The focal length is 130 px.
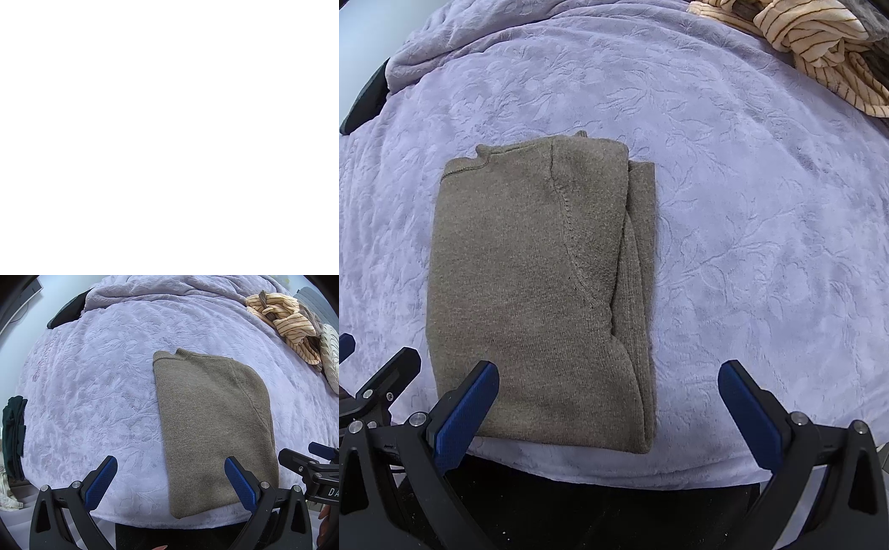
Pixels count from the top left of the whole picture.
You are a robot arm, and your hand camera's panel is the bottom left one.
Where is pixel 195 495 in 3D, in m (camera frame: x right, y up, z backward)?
(0.034, -0.103, -0.151)

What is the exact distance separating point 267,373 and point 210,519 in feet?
1.213

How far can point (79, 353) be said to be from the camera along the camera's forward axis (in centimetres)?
26.6

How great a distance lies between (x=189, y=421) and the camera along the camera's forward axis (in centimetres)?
17.8

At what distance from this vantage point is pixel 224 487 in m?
0.156

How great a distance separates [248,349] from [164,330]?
0.777 ft

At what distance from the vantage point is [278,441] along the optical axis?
21.7cm

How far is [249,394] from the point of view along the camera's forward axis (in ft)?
0.634

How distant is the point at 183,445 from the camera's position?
166 millimetres

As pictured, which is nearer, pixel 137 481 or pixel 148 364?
pixel 137 481

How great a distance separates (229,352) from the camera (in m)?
0.271

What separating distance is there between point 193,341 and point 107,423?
27.2 centimetres

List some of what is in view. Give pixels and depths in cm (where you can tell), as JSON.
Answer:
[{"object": "pale textured pillow", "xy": [330, 359]}, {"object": "folded sweater", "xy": [212, 427], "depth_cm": 18.1}, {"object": "crumpled cream striped garment", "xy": [288, 319]}]

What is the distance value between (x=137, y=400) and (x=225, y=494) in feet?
0.719

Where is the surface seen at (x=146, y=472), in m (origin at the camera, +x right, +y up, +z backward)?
(-0.040, -0.089, -0.202)

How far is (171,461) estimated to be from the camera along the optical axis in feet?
0.550

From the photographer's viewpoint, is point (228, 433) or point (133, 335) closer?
point (228, 433)

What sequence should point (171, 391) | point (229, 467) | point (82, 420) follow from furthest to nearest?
point (82, 420)
point (171, 391)
point (229, 467)
